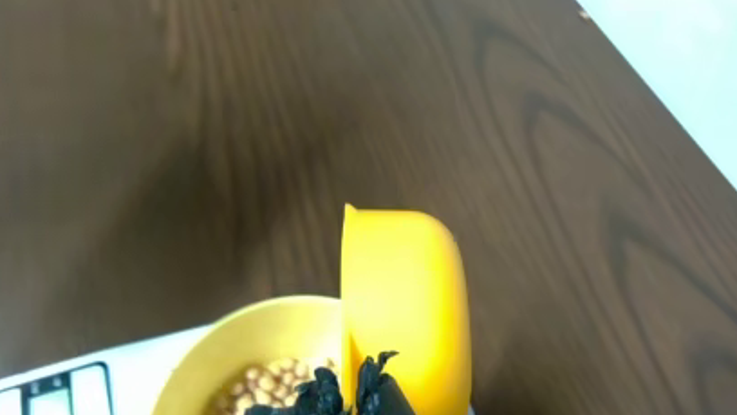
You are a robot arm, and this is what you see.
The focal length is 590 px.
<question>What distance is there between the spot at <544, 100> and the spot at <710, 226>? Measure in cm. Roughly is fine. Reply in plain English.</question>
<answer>14 cm</answer>
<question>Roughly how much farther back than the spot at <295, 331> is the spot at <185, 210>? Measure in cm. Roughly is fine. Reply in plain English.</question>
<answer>The gap is 10 cm.</answer>
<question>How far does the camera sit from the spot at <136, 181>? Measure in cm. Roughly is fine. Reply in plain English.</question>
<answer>I'd estimate 36 cm.</answer>
